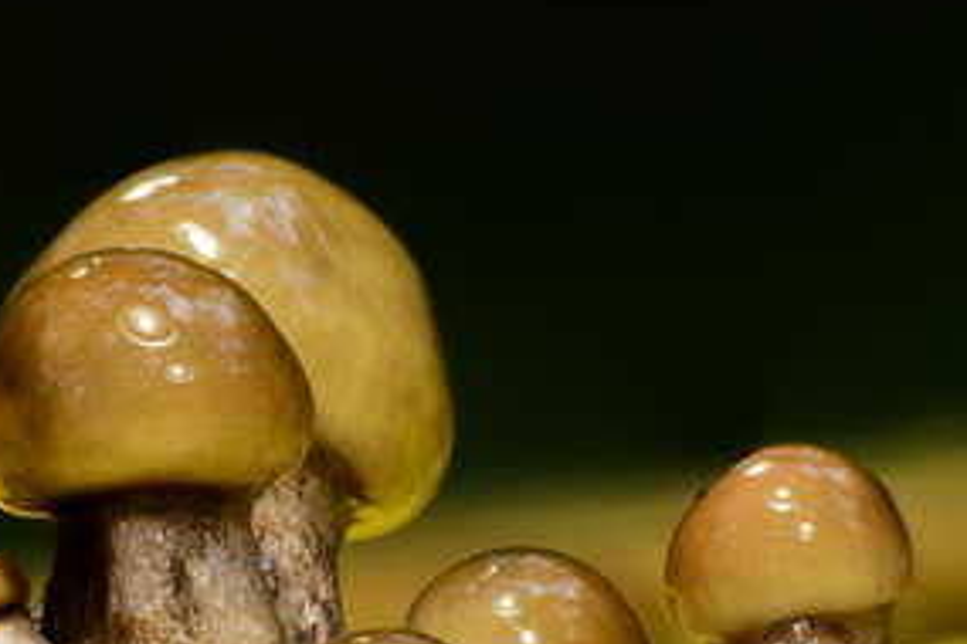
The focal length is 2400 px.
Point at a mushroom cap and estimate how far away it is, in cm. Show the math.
Location: (307, 303)
Edge pixels: (167, 161), (449, 452)
Apparent span = √((449 − 167)² + (452 − 161)²) = 405 px
Physical span ≈ 1.8 cm
Distance = focal length × physical span ÷ apparent span = 2400 × 1.8 ÷ 405 = 10.7 cm
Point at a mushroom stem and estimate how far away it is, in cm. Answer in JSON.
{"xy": [174, 638], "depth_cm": 9.2}
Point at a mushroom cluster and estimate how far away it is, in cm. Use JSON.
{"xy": [229, 571], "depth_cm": 9.4}
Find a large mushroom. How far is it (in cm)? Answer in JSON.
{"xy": [150, 503], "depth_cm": 9.2}
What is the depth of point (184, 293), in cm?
9.1
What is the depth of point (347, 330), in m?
0.103
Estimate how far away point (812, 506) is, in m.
0.097
